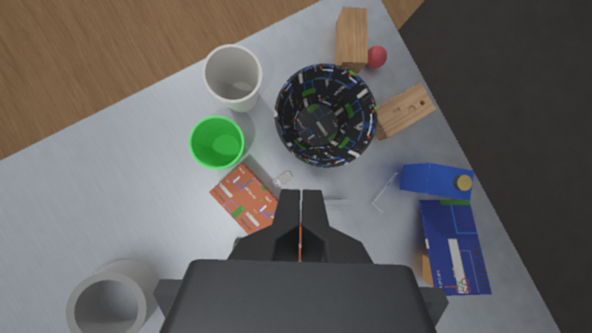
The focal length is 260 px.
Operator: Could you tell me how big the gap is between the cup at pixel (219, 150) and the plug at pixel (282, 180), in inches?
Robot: 2 in
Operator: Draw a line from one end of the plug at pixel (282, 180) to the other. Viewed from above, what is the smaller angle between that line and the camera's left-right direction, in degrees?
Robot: 31 deg
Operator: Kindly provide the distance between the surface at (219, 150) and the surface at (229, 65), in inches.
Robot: 5 in
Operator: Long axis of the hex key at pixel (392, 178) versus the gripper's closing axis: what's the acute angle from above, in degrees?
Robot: 49 deg
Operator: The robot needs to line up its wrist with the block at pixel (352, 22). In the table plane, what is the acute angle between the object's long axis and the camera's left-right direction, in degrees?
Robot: 90 deg
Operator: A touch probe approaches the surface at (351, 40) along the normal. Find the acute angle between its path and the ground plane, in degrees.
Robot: 90 deg
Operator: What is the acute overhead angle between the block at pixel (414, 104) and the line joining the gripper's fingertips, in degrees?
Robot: 31 deg
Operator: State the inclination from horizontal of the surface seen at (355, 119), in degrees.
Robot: 65 deg
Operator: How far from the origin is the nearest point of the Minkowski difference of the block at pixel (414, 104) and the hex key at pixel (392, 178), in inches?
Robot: 2 in
